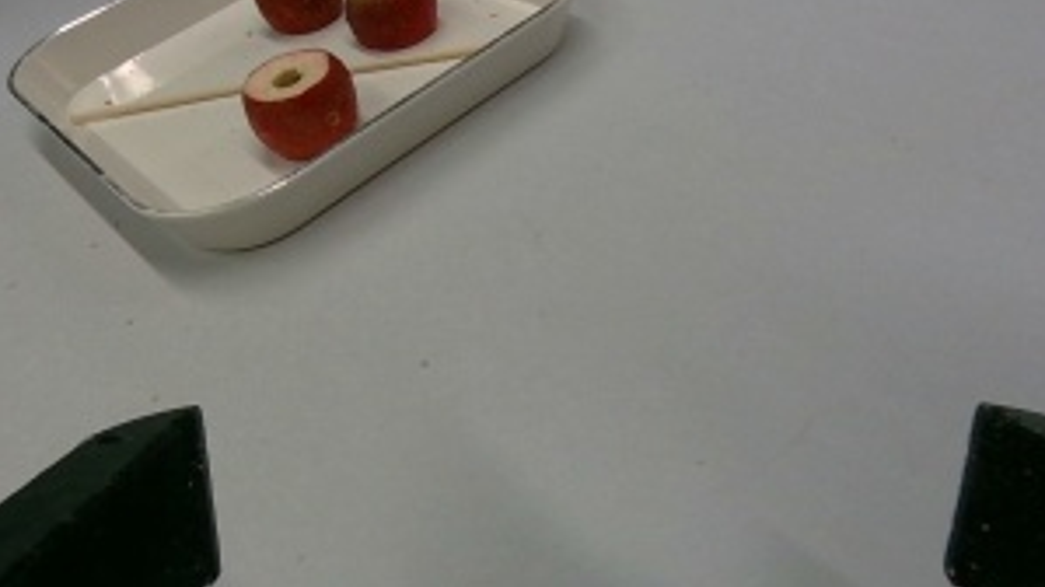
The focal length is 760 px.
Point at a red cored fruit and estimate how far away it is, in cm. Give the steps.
Pixel: (389, 1)
Edge pixels: (347, 3), (435, 3)
Apparent span = 435 - 347 = 88 px
Real span: about 2.7 cm
Distance from the camera = focal length * real span / apparent span = 760 * 2.7 / 88 = 23.3 cm
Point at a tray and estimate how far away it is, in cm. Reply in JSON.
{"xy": [179, 40], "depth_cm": 27.8}
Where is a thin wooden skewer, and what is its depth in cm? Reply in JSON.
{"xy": [117, 110], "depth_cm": 25.3}
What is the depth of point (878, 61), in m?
0.20
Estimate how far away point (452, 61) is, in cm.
23.3
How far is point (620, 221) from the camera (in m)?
0.18
